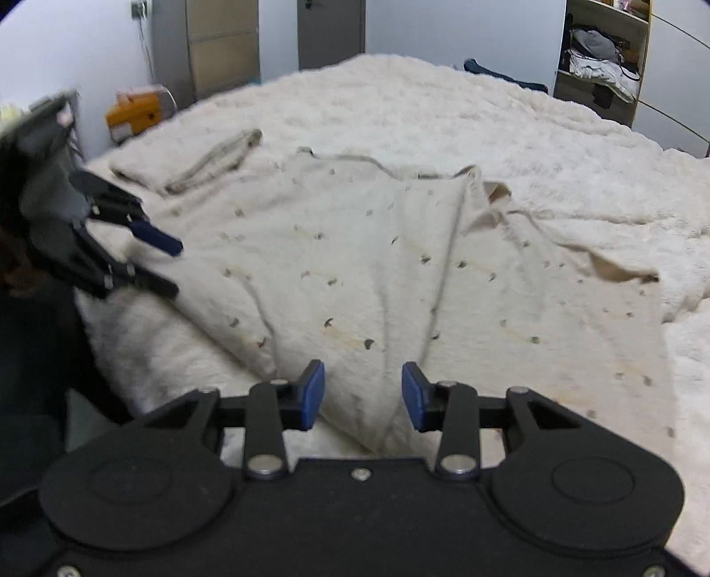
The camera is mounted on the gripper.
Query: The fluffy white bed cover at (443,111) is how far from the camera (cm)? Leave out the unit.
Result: 71.3
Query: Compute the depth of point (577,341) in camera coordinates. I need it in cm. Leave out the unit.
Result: 24.3
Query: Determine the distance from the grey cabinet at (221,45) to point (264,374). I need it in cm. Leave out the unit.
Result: 143.8
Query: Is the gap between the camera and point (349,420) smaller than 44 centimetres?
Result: Yes
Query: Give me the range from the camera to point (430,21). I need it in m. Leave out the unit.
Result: 1.804
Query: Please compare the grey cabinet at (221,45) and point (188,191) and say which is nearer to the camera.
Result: point (188,191)
